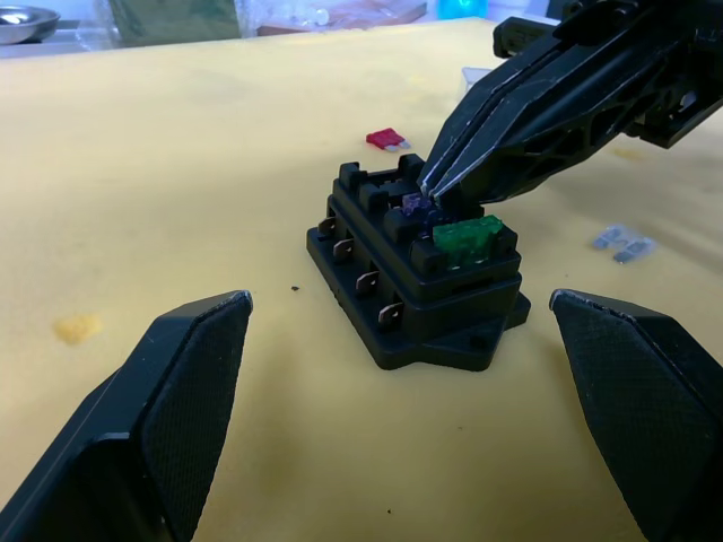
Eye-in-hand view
**Question:** In this photo, does the point at 687,101 lie less than 6 cm from the point the shot was taken from? Answer yes or no.
**Answer:** No

**Question:** camera distance: the purple fuse at pixel 418,207 less than the red fuse at pixel 385,138? Answer yes or no.
**Answer:** Yes

**Question:** The pale grey fuse at pixel 623,239 is how far from the red fuse at pixel 385,138?
**Answer:** The distance is about 13 cm.

**Question:** Distance of the point at 211,351 from the lens?
**Answer:** Looks like 8 cm.

**Question:** What distance is the fuse box at pixel 416,269 from the camera at?
**Answer:** That's 12 cm.

**Question:** Which would the camera see as farther away: the point at 600,42 or the point at 322,314?
**Answer:** It would be the point at 322,314.

